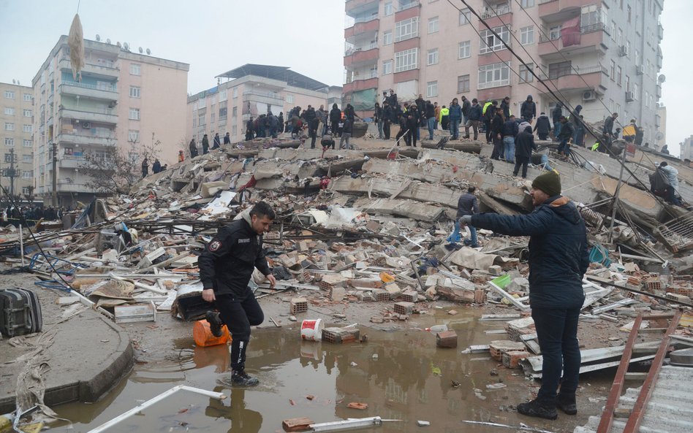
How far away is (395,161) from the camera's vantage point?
17234 mm

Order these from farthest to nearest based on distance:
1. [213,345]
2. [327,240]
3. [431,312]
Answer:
[327,240] → [431,312] → [213,345]

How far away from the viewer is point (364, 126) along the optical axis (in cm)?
2477

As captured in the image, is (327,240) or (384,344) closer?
(384,344)

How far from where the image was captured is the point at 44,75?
57781 millimetres

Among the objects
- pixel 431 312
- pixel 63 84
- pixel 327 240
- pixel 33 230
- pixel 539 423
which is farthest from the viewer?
pixel 63 84

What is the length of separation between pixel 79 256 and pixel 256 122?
740 inches

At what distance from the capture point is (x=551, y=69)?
1336 inches

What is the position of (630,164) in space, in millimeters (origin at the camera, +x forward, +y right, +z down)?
(18922, 11210, -2049)

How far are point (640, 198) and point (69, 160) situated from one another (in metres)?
52.0

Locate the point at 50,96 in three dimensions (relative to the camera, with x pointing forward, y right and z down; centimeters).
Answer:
(5378, -3317, -1345)

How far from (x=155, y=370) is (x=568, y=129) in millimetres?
16070

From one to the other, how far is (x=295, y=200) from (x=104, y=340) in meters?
12.9

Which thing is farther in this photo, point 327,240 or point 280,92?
point 280,92

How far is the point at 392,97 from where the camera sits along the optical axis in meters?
21.7

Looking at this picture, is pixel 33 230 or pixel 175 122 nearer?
pixel 33 230

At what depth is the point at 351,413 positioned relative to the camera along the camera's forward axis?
3750 mm

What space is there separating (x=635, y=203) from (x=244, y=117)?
5107 centimetres

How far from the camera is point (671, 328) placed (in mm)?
5047

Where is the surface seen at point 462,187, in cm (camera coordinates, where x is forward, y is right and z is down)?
(1520, 367, -93)

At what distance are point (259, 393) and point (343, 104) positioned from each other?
44.3m

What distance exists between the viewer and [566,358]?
147 inches

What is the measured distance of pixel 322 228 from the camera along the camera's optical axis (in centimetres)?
1286
